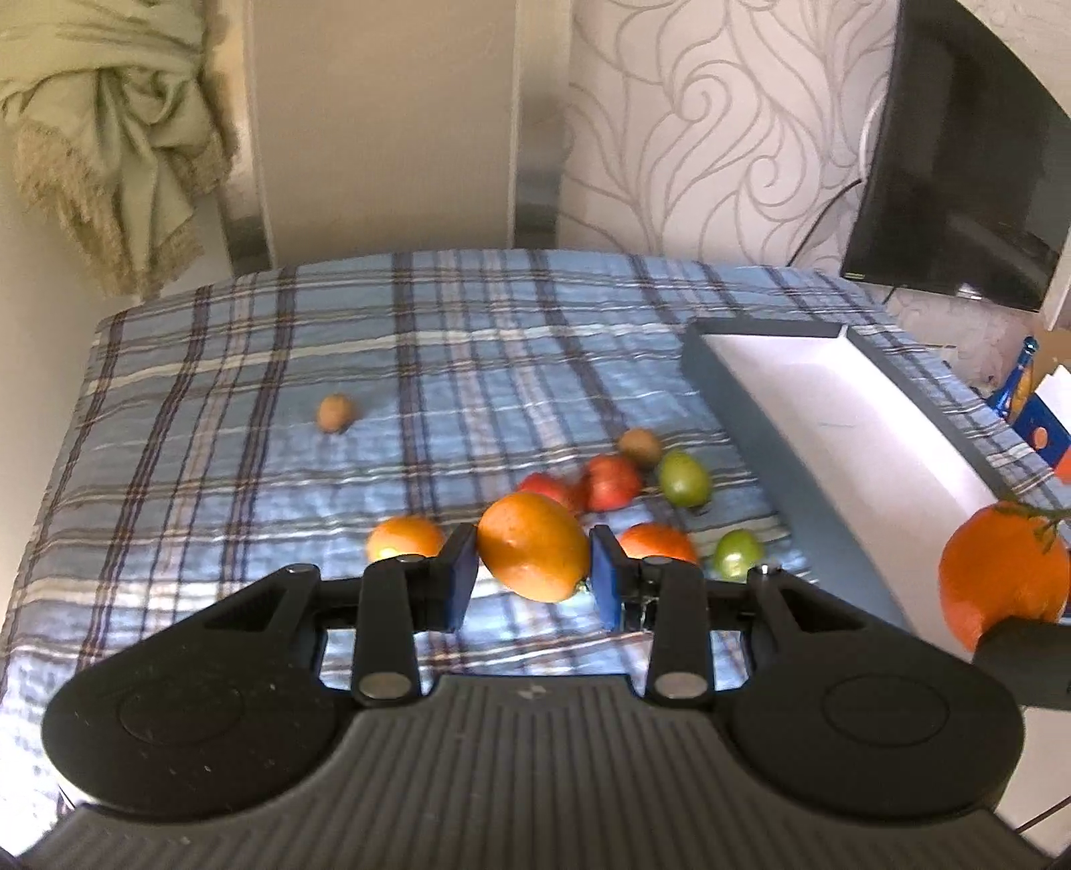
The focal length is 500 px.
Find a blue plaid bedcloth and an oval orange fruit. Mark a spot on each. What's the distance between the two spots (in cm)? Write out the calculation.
Blue plaid bedcloth: at (485, 367), depth ≈ 36.0 cm
Oval orange fruit: at (529, 542), depth ≈ 13.1 cm
Offset in the image plane ≈ 7.9 cm
Depth offset = 36.0 − 13.1 = 22.9 cm
Distance = √(offset in the image plane² + depth offset²) = √(7.9² + 22.9²) = 24.2 cm
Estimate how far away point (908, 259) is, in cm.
63.2
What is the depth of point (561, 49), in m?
0.412
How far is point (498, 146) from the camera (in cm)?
48.3
